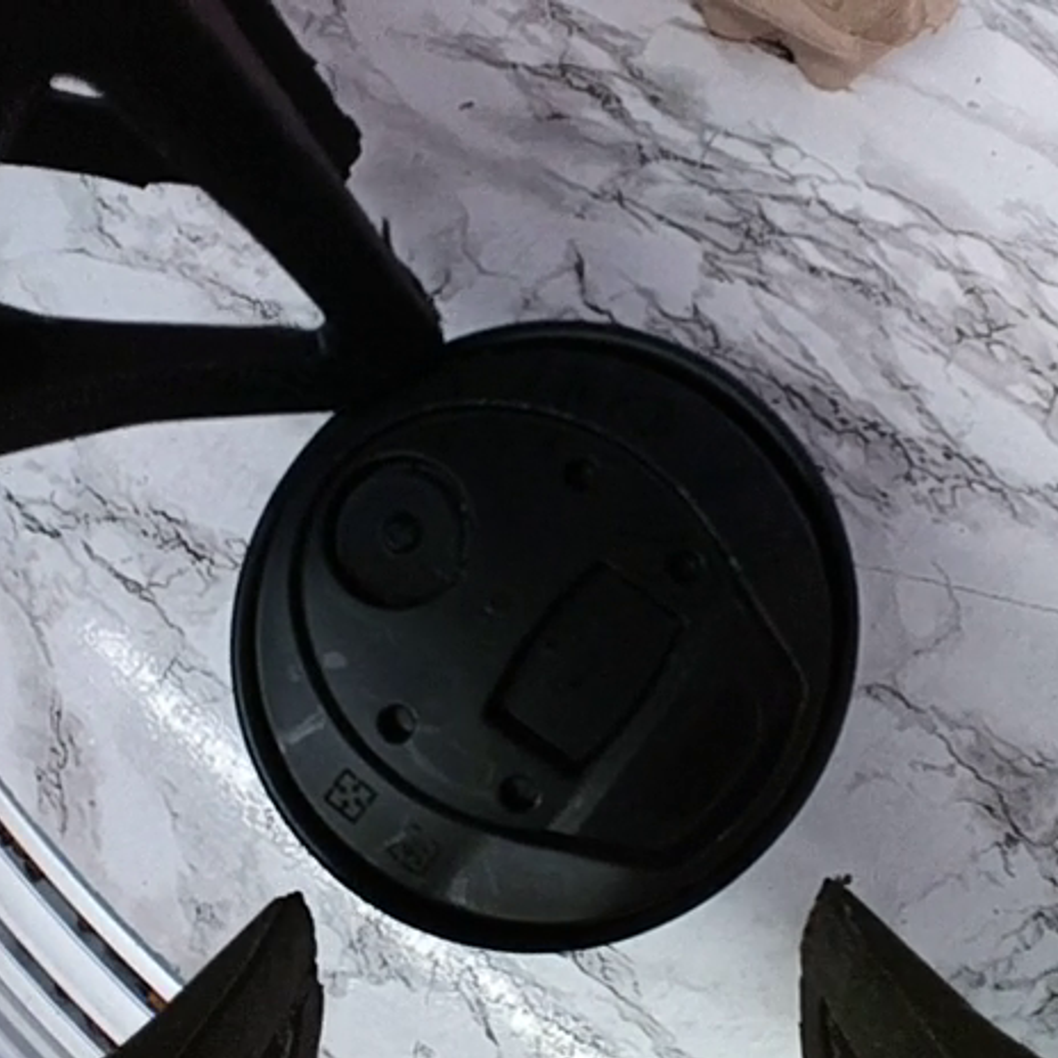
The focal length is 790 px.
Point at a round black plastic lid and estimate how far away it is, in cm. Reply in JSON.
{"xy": [548, 625], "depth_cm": 9.3}
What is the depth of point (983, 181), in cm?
24.5
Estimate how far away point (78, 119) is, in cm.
10.6
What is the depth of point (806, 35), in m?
0.208
